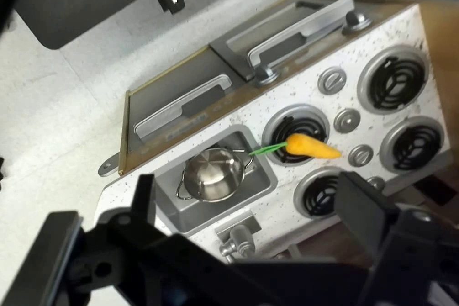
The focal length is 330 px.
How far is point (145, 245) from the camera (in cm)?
9.8
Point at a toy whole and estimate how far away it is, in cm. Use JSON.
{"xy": [310, 147], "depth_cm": 62.8}
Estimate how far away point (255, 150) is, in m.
0.664
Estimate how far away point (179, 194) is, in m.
0.746
